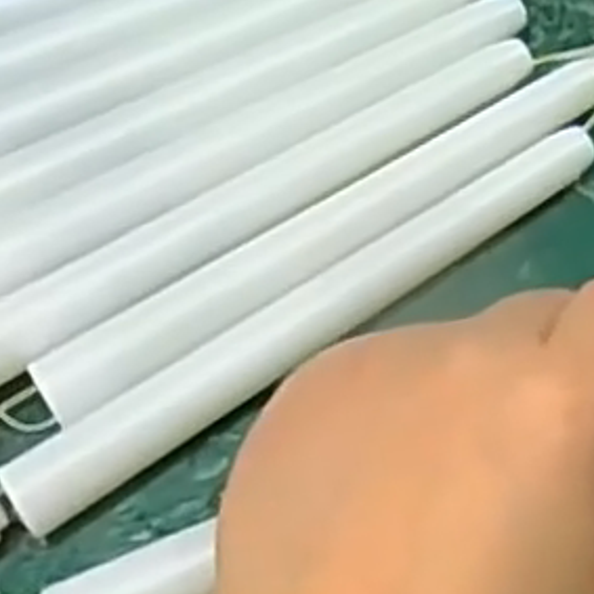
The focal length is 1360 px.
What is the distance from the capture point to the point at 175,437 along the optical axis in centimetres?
30.1

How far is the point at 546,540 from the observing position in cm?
23.4

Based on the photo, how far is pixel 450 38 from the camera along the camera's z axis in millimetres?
324

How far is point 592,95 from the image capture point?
1.032 ft

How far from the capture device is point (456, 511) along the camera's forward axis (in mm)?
234

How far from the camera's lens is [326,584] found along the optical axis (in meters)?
0.240

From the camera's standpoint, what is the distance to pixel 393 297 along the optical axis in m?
0.312

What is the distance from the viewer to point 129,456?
0.971 feet

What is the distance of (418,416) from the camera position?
24.4cm
